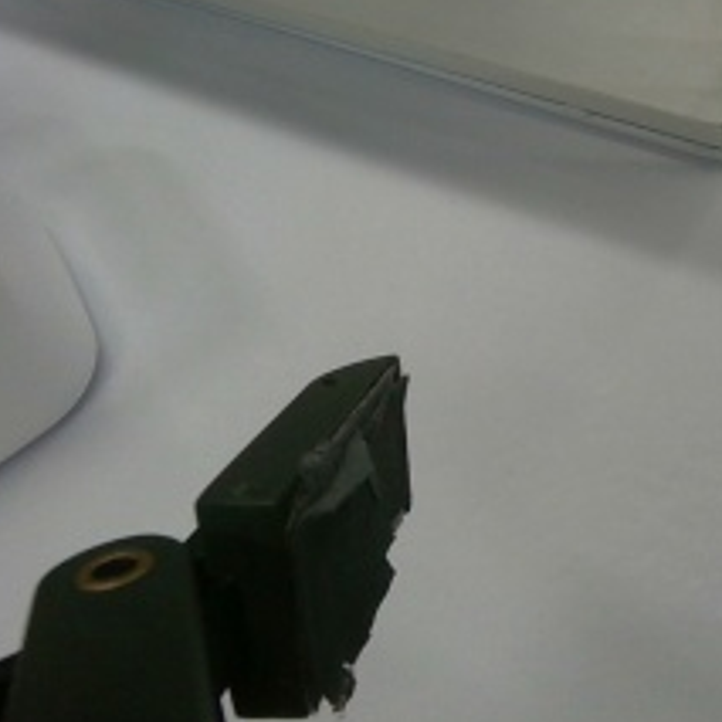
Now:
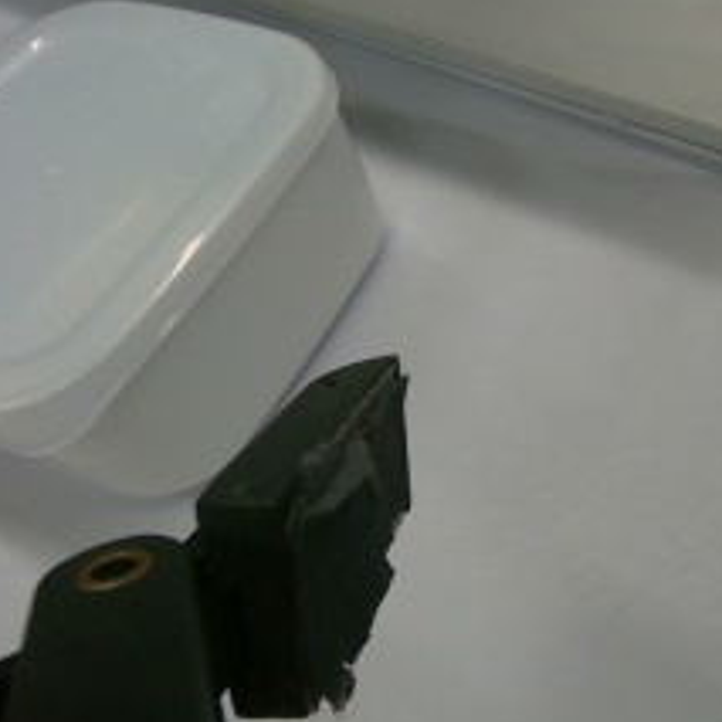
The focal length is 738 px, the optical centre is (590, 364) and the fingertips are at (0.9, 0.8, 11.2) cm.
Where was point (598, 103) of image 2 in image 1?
[558, 94]
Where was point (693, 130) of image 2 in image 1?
[650, 117]
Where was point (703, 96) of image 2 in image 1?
[660, 84]
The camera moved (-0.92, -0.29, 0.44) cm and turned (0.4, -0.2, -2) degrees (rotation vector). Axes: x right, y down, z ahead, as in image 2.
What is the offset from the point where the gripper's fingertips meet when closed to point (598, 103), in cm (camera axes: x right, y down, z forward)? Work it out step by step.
In image 1: (558, 94)
Lens distortion: small
Without the rotation = (558, 94) rotated by (-0.4, 0.2, 2) degrees = (570, 99)
Disparity in x = 570 - 598 = -28 px
Pixels from centre = 570 - 590 = -20 px
Depth = (focal length * move right - pixels from centre * move ahead) / disparity = (738 * (-0.92) - (-20) * 0.44) / (-28) = (-678.96 - (-8.8)) / (-28) = -670.16 / (-28) = 23.9 cm
Right of the camera = (x - centre x) * depth / focal length = (598 - 590) * 23.9 / 738 = 0.3 cm
Down from the camera = (y - centre y) * depth / focal length = (103 - 364) * 23.9 / 738 = -8.5 cm
Offset = (right, down, depth) - fingertips = (0.3, -8.5, 23.9) - (0.9, 0.8, 11.2) = (-0.6, -9.3, 12.7) cm
Between the fingers? no
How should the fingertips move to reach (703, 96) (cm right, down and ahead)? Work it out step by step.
In image 1: (660, 84)
Lens distortion: small
Without the rotation = (660, 84) rotated by (-0.4, 0.2, 2) degrees = (672, 92)
Disparity in x = 672 - 703 = -31 px
Pixels from centre = 672 - 590 = 82 px
Depth = (focal length * move right - pixels from centre * move ahead) / disparity = (738 * (-0.92) - 82 * 0.44) / (-31) = (-678.96 - 36.08) / (-31) = -715.04 / (-31) = 23.1 cm
Right of the camera = (x - centre x) * depth / focal length = (703 - 590) * 23.1 / 738 = 3.5 cm
Down from the camera = (y - centre y) * depth / focal length = (96 - 364) * 23.1 / 738 = -8.4 cm
Offset = (right, down, depth) - fingertips = (3.5, -8.4, 23.1) - (0.9, 0.8, 11.2) = (2.6, -9.2, 11.9) cm
Between the fingers? no
